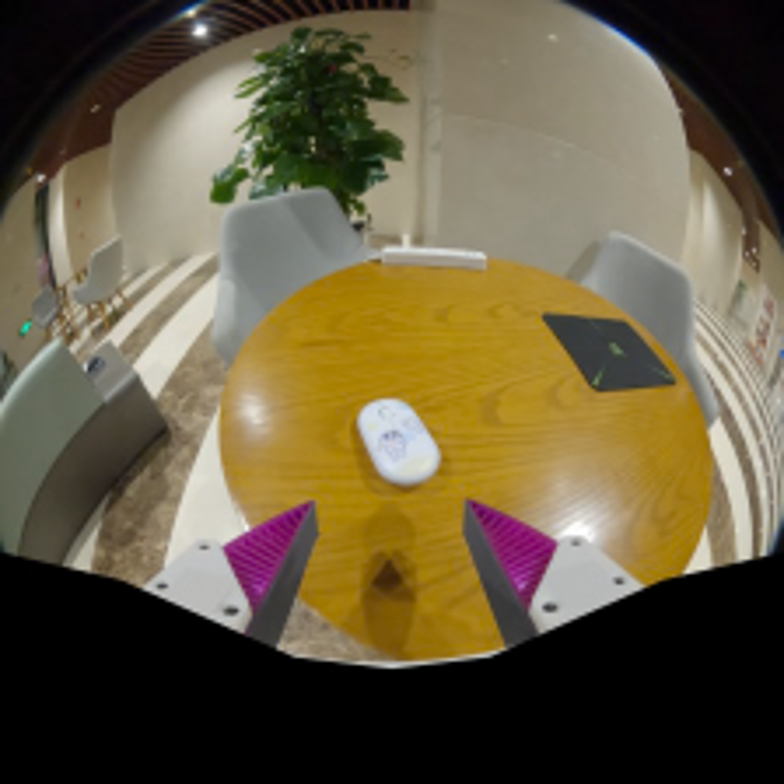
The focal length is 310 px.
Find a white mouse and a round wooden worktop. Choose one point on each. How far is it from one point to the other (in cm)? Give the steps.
White mouse: pixel (393, 439), depth ≈ 27.6 cm
Round wooden worktop: pixel (491, 428), depth ≈ 31.5 cm
Difference in the image plane ≈ 10.5 cm
Depth difference = 31.5 - 27.6 = 3.9 cm
Distance = √(difference in the image plane² + depth difference²) = √(10.5² + 3.9²) = 11.2 cm
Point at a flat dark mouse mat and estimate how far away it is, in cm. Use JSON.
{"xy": [607, 351], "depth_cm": 41.9}
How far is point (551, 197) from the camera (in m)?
0.861
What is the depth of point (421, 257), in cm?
62.8
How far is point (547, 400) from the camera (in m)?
0.343
